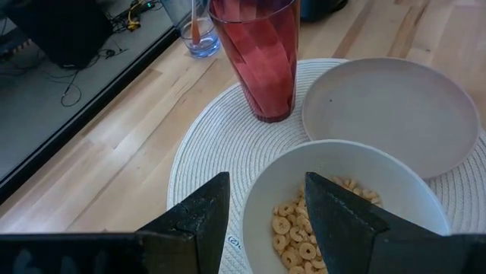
1. Is the orange-handled spoon at (194,23) leftward or rightward of the gripper?
Left.
2. To center the gripper's aim on the orange-handled spoon at (194,23), which vertical direction in the camera picture?
Up.
3. How far away along the pointing direction is the orange-handled spoon at (194,23) from the gripper fingertips?
Approximately 36.3 centimetres.
